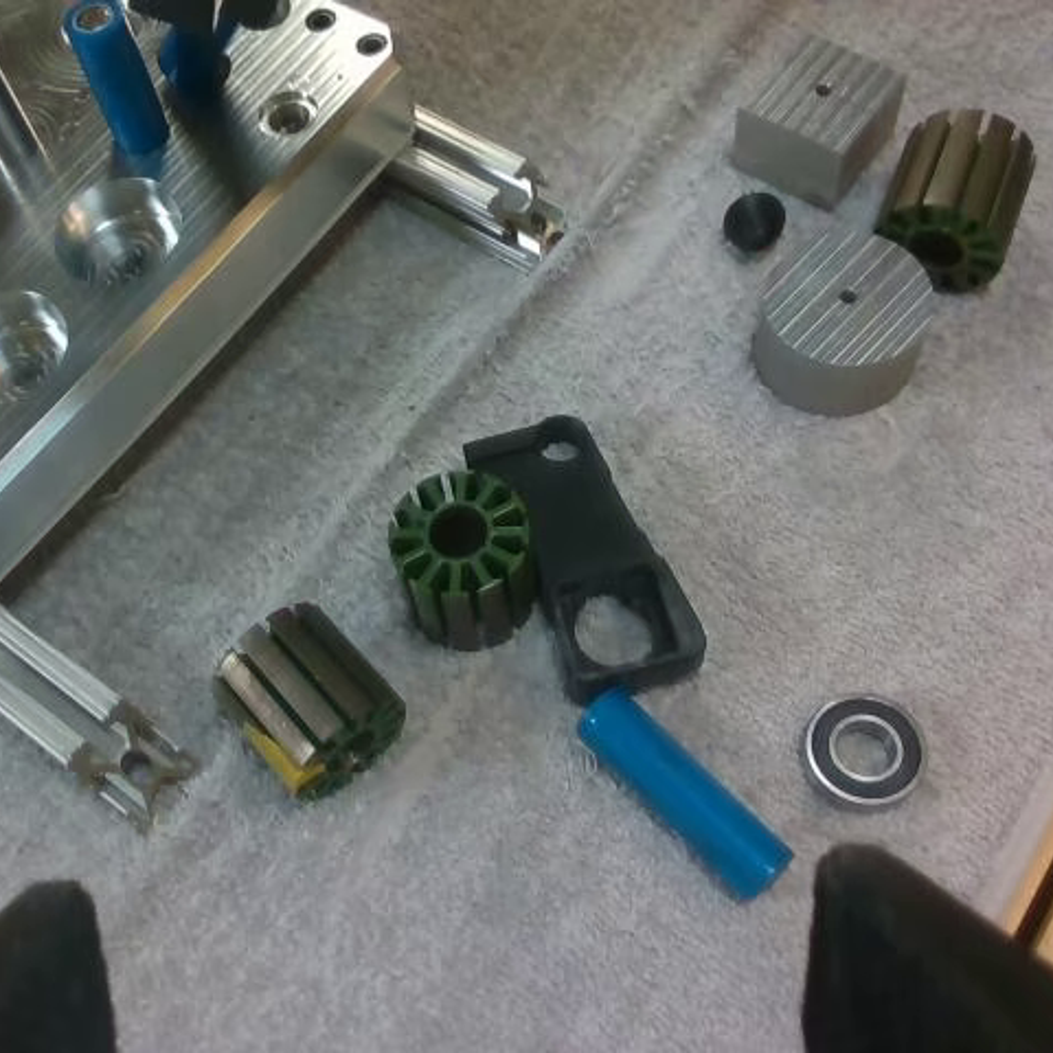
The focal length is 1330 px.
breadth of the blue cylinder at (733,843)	1.8 cm.
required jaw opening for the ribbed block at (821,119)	4.3 cm.
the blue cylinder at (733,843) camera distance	35.1 cm.
